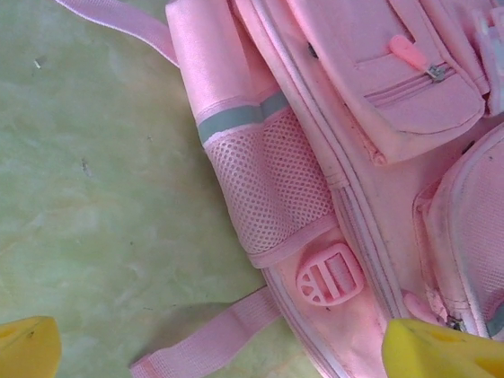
Distance from the end of the fingers to the loose pink strap at x=199, y=348, please. Give it in mm. Digits only.
142

How much more forward travel do the fingers need to be level with the round pink buckle at x=331, y=276, in mm? Digits only.
90

Sideways move to line up with the round pink buckle at x=331, y=276, please. Give it in mm. Digits only. Count left as positive.
-63

